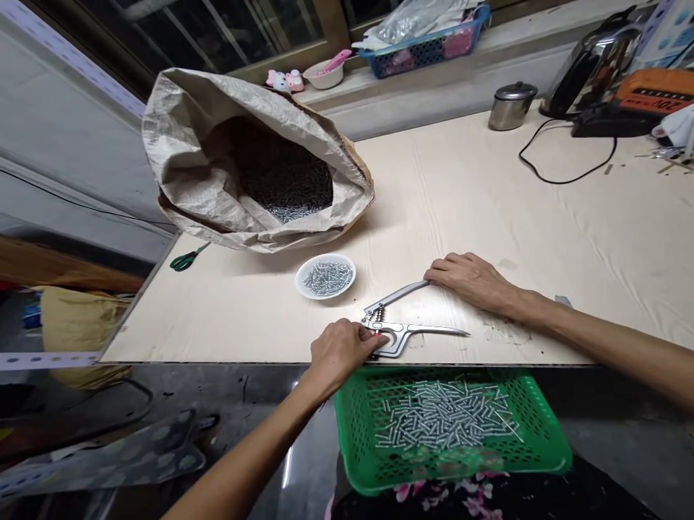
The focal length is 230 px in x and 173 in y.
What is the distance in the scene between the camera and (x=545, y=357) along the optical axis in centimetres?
28.2

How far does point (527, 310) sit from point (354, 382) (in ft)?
1.049

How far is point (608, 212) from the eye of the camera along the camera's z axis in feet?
1.167

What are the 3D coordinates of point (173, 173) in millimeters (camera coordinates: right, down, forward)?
(-256, -172, 362)

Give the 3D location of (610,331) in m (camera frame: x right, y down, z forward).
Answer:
(0.272, 0.098, 0.222)

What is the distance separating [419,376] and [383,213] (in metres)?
0.426

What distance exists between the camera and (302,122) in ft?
1.092

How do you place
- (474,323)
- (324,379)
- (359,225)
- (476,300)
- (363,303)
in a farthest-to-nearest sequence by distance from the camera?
1. (359,225)
2. (363,303)
3. (474,323)
4. (476,300)
5. (324,379)

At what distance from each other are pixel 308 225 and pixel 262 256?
0.663 feet

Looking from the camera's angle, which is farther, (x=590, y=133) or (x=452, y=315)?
(x=590, y=133)

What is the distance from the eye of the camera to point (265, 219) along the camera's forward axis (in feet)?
1.622

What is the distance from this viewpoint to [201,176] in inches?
16.07

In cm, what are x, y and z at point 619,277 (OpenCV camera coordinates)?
(38.6, 3.3, 30.2)

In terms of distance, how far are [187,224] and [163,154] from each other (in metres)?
0.131

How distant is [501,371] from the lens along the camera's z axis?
1.174 feet

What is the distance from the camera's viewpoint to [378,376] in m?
0.412

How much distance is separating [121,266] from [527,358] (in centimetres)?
171.6

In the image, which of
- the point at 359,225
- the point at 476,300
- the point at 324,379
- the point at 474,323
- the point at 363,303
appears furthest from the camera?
the point at 359,225

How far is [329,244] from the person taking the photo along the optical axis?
1.666ft

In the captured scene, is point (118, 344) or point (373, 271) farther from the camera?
point (118, 344)

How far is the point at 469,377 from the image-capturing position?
1.227 ft

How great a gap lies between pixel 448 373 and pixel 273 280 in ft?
1.330

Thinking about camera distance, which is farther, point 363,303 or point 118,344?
point 118,344
